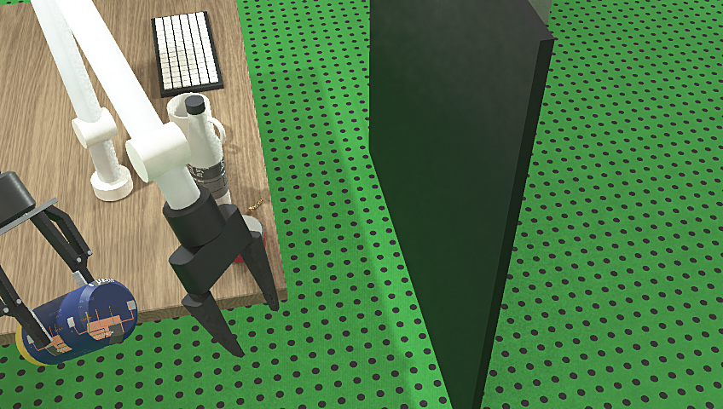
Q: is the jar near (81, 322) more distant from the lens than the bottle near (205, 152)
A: no
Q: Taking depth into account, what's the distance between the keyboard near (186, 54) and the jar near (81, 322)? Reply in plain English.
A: Close to 1.08 metres.
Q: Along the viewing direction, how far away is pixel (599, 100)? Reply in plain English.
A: The depth is 2.64 metres.
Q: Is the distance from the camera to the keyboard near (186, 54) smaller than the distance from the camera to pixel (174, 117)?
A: no
